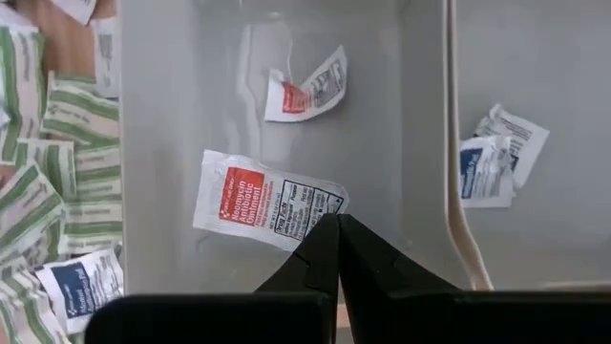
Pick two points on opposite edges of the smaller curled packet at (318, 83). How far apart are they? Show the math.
Actual size: about 5.4 cm
Endpoints: (266, 102), (347, 74)
Size in pixels = sqrt((347 - 266)^2 + (102 - 74)^2) = 86 px
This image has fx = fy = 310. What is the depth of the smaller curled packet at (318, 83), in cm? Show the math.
Distance = focal length * actual size / size in pixels = 310 * 5.4 / 86 = 19.5 cm
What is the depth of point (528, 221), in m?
0.196
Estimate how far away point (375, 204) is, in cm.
19.6
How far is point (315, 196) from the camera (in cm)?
19.5
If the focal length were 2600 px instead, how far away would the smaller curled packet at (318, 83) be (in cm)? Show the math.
Distance = focal length * actual size / size in pixels = 2600 * 5.4 / 86 = 163.3 cm
